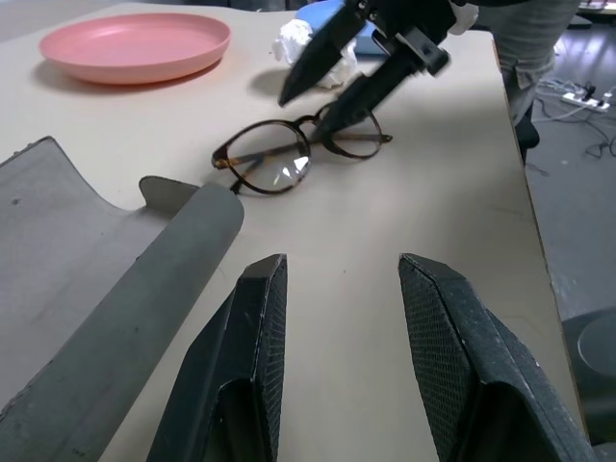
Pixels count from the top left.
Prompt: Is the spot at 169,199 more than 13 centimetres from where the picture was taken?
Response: Yes

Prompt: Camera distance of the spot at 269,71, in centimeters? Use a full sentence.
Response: The distance from the camera to the spot at 269,71 is 38.7 centimetres.

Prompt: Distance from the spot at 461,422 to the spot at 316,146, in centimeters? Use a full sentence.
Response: Measured point to point, the spot at 316,146 and the spot at 461,422 are 22.6 centimetres apart.

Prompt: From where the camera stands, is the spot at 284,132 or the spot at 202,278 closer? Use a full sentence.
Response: Depth-wise, of the spot at 284,132 and the spot at 202,278, the nearer is the spot at 202,278.

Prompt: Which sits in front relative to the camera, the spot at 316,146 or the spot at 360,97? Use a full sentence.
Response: Comparing how far the spot at 316,146 and the spot at 360,97 are from the camera, the nearer is the spot at 360,97.

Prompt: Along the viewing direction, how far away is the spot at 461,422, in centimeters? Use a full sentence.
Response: From the viewpoint of this photo, the spot at 461,422 is 6.2 centimetres away.

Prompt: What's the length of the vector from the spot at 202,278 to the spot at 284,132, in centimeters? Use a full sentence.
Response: Measured point to point, the spot at 202,278 and the spot at 284,132 are 15.2 centimetres apart.

